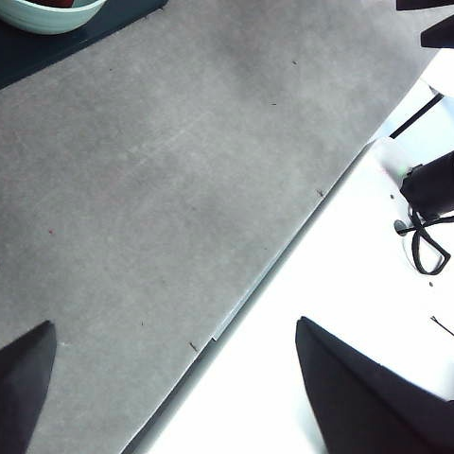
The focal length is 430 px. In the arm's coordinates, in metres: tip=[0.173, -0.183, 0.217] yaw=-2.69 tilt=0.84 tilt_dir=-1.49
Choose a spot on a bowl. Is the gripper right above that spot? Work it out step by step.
Bowl: pixel (43, 15)
Going straight down, the gripper lands at: (70, 379)
Gap right in the image ~ -0.054 m
Gap up in the image ~ 0.244 m
Image right, in the arm's axes = (cos(yaw), sin(yaw)) = (cos(-2.69), sin(-2.69)) = (-0.900, -0.436)
Image up, in the arm's axes = (-sin(yaw), cos(yaw)) = (0.436, -0.900)
Move = gap right * image right + gap up * image up = -0.054 * (-0.900, -0.436) + 0.244 * (0.436, -0.900) = (0.155, -0.196) m
Goal = tip + move = (0.173, -0.183) + (0.155, -0.196) = (0.328, -0.379) m
Length of the move = sqrt(0.155**2 + (-0.196)**2) = 0.250 m
Lined up (within 0.02 m)? 0.250 >= 0.02, so no
